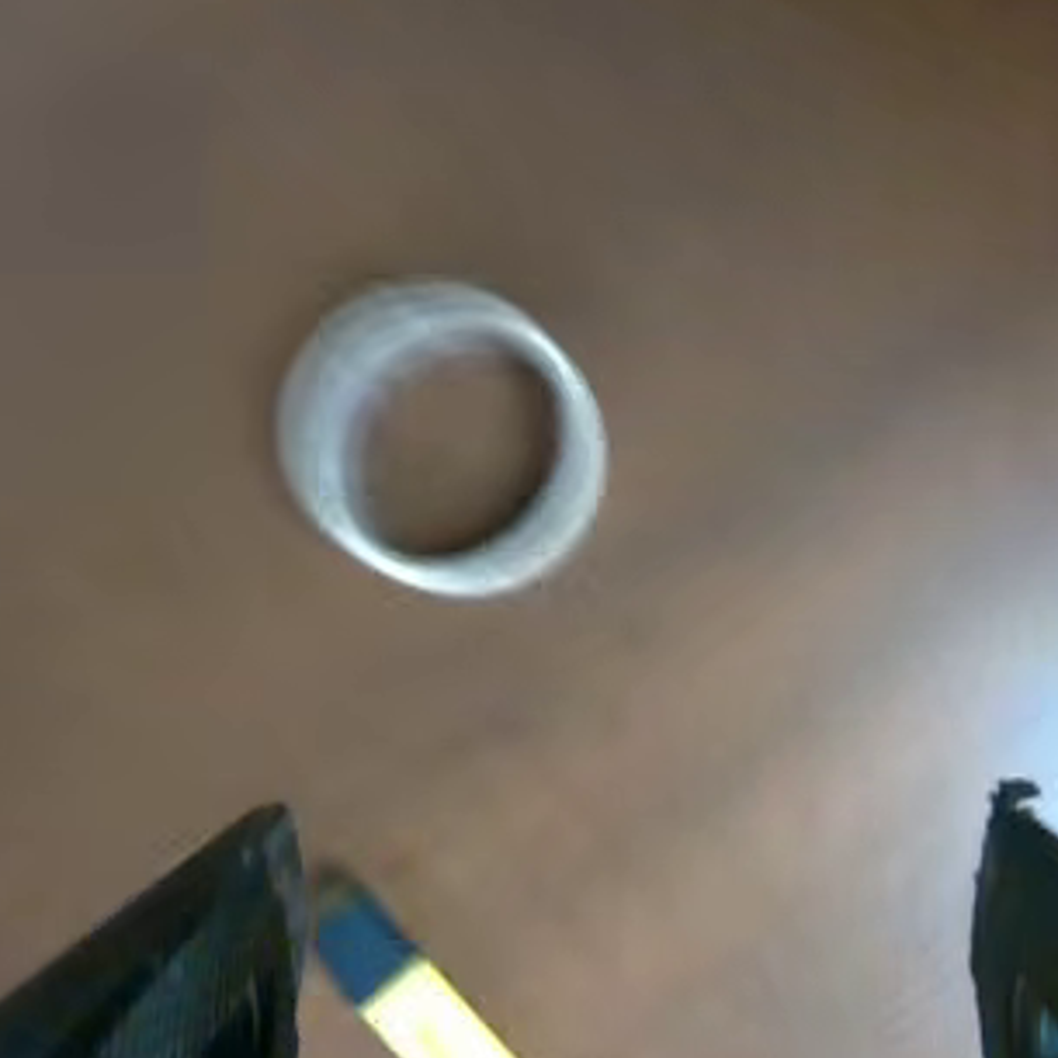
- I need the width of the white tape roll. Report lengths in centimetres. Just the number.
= 11.2
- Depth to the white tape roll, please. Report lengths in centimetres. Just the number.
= 38.0
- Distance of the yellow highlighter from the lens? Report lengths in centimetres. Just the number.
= 35.7
